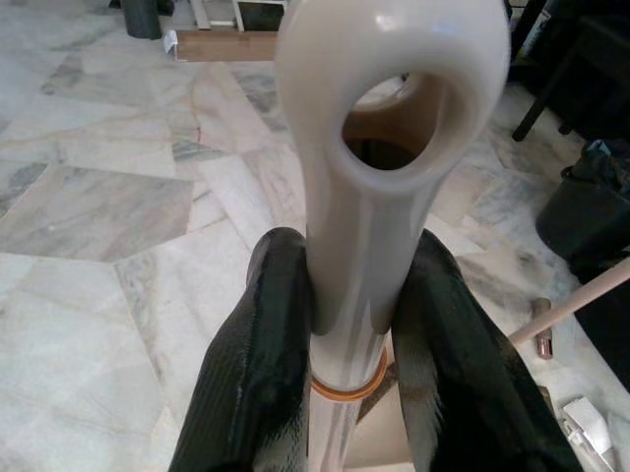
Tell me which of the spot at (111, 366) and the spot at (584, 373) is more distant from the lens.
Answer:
The spot at (584, 373).
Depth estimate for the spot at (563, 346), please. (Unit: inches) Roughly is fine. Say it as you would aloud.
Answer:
Thirty-nine inches.
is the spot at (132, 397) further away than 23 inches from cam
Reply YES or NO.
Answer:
YES.
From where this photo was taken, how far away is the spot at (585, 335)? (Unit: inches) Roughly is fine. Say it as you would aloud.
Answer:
Forty inches.
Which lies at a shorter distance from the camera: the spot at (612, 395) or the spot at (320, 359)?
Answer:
The spot at (320, 359).
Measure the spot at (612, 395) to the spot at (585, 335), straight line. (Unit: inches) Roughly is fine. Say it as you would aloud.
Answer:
Six inches.
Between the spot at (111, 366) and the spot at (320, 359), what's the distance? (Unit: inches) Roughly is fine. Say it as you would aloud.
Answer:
Thirty-three inches.
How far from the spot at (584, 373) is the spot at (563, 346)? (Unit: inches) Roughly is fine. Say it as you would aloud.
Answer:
Three inches.
